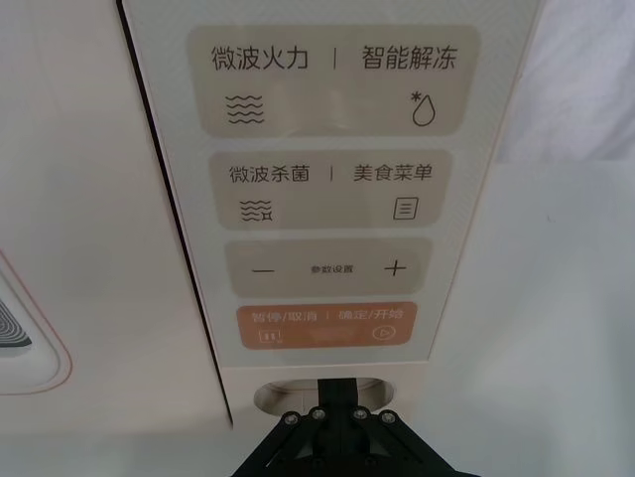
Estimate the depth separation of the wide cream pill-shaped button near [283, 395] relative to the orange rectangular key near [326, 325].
4.3 cm
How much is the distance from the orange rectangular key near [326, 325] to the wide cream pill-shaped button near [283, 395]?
6.1 cm
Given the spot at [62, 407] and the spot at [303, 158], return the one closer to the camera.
the spot at [303, 158]
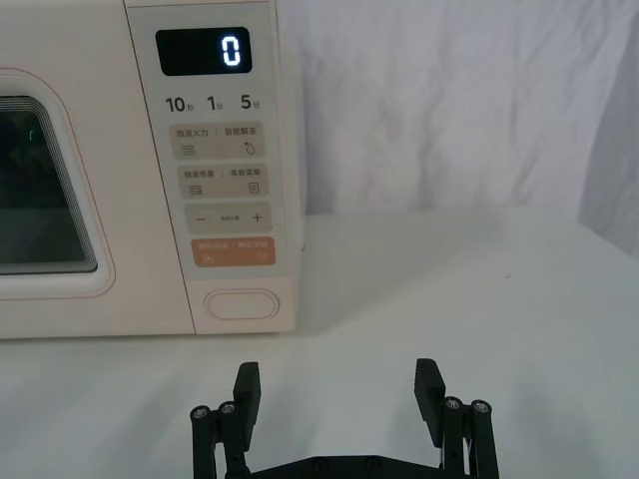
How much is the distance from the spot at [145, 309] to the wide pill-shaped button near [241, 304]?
7.6 cm
